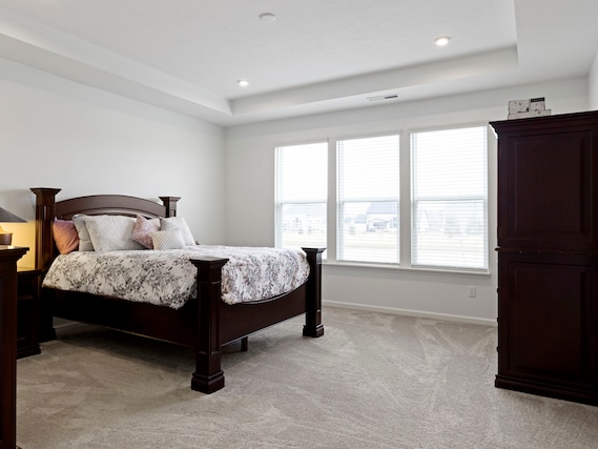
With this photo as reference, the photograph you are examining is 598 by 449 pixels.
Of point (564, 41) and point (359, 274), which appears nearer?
point (564, 41)

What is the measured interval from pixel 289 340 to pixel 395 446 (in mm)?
1983

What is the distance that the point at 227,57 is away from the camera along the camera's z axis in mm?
4323

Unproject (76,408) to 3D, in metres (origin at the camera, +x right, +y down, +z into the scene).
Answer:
(-1.37, 1.13, 2.54)

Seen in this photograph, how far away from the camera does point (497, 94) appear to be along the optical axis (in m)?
4.83

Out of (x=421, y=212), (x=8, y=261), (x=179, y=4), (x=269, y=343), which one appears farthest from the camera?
(x=421, y=212)

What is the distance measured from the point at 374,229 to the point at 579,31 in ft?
9.76

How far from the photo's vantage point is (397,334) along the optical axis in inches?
171

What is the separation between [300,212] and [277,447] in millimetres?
4197

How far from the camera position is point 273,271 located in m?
3.63

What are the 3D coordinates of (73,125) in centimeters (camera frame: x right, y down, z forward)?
(-245, -107, 449)

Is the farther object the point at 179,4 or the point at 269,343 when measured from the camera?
the point at 269,343

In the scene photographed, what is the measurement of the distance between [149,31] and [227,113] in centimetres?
217

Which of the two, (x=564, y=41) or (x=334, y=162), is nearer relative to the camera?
(x=564, y=41)

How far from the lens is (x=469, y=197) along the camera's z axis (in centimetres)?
495

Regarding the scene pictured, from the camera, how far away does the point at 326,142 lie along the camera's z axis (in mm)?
5890

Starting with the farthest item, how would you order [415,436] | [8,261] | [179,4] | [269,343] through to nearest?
1. [269,343]
2. [179,4]
3. [415,436]
4. [8,261]

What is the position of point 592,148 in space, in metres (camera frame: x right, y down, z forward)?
(1.87, -0.48, 2.75)

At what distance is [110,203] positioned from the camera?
478 cm

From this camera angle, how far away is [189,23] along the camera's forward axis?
3587 millimetres

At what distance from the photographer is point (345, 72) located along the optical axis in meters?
4.83

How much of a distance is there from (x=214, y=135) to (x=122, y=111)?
5.48 feet

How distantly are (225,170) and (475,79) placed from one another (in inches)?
150
